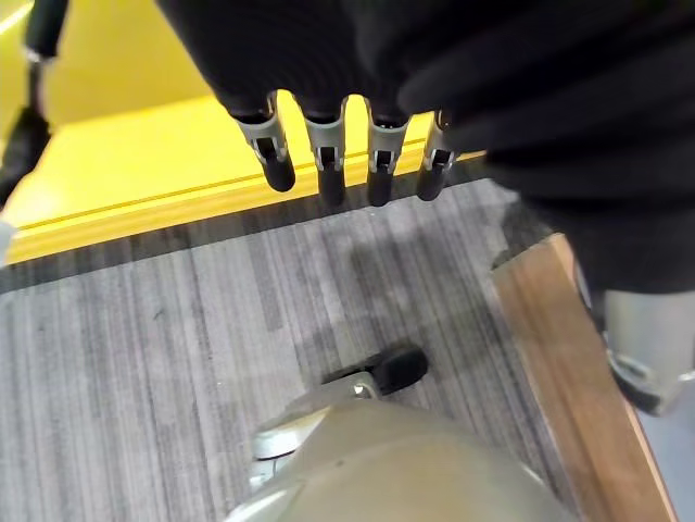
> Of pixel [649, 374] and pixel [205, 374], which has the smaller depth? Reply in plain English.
Pixel [649, 374] is closest.
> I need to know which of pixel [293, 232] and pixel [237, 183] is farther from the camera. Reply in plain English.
Pixel [293, 232] is the farther one.
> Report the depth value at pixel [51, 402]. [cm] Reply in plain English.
I'd estimate 52.9 cm.
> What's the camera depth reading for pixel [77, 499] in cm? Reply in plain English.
Somewhere near 49.7 cm.
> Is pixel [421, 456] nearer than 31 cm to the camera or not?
Yes
